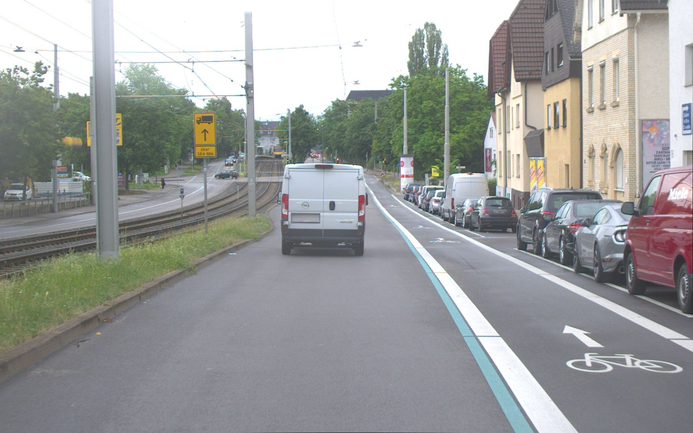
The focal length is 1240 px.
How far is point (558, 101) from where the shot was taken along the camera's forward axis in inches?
2574

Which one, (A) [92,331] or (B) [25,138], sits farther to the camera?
(B) [25,138]

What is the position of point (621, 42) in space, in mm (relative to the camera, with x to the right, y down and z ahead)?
(10556, -6403, 47102)

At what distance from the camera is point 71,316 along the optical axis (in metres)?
13.2

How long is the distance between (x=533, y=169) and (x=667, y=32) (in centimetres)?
3313

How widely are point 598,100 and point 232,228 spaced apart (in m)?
21.9

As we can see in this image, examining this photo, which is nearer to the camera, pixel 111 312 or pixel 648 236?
pixel 111 312

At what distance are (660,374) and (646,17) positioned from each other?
3492cm

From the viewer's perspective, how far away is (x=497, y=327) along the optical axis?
1415cm

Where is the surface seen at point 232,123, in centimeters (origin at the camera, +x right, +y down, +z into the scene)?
(-310, -244, 3453)

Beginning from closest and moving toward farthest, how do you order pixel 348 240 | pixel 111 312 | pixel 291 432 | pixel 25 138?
pixel 291 432 → pixel 111 312 → pixel 348 240 → pixel 25 138

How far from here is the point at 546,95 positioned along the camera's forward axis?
76.2m

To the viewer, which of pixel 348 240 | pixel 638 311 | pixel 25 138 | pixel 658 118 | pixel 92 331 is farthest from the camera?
pixel 25 138

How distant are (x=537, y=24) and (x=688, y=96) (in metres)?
42.3

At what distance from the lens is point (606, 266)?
21823 millimetres

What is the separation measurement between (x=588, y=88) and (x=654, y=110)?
1344cm

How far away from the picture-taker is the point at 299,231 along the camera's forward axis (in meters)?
28.9

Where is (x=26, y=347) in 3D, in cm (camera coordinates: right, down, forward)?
(-281, 119, 1093)

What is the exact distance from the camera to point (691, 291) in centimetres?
1595

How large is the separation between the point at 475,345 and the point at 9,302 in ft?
15.5

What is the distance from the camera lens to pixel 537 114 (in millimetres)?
76294

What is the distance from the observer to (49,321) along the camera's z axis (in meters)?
12.5

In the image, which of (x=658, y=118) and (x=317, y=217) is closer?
(x=317, y=217)
